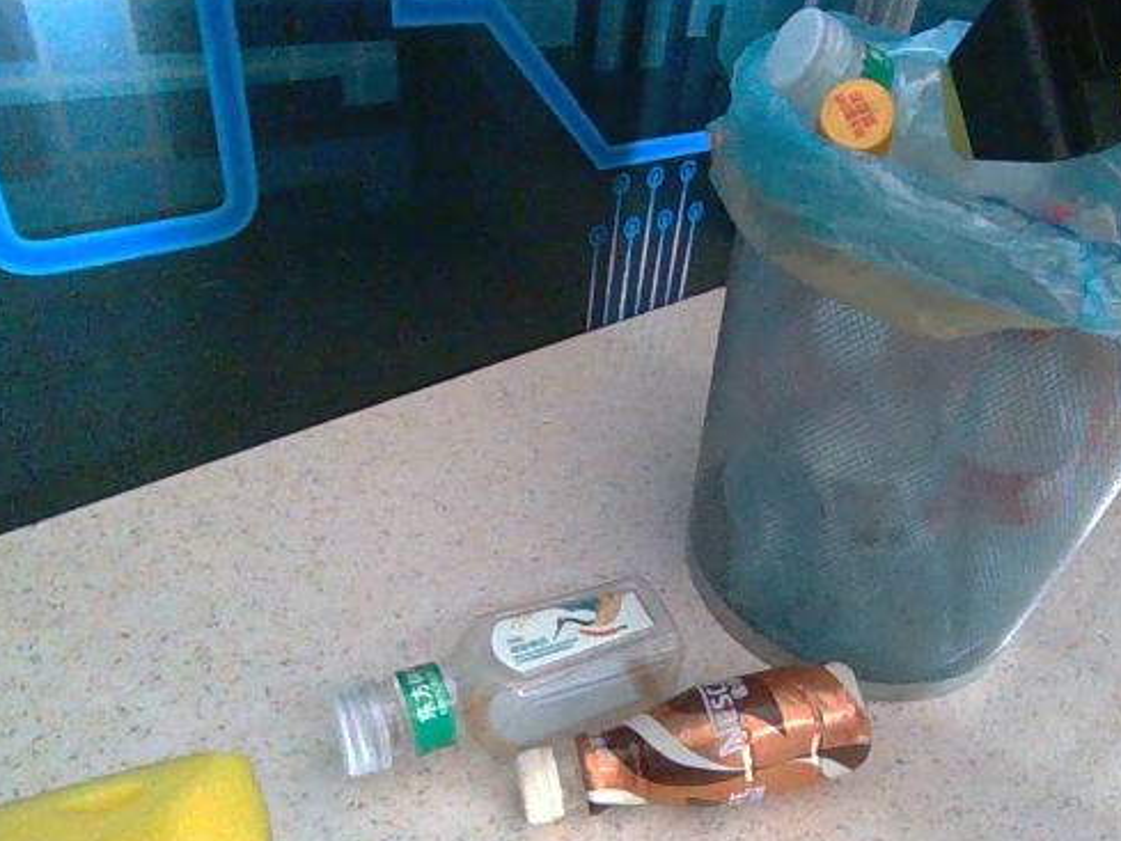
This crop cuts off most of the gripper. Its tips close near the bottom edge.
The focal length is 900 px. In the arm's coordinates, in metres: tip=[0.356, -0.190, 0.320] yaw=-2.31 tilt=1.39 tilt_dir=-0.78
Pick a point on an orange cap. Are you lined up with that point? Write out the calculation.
Orange cap: pixel (856, 120)
Where the gripper would land if lowered vertically: below the picture
Gap right in the picture ~ 0.058 m
Gap up in the picture ~ 0.295 m
Picture right, in the arm's axes = (cos(yaw), sin(yaw)) = (cos(-2.31), sin(-2.31)) = (-0.674, -0.739)
Picture up, in the arm's axes = (-sin(yaw), cos(yaw)) = (0.739, -0.674)
Move = gap right * picture right + gap up * picture up = 0.058 * (-0.674, -0.739) + 0.295 * (0.739, -0.674) = (0.179, -0.242) m
Target = tip + move = (0.356, -0.190) + (0.179, -0.242) = (0.535, -0.432) m
Length of the move = sqrt(0.179**2 + (-0.242)**2) = 0.301 m
Lined up (within 0.02 m)? 0.301 >= 0.02, so no
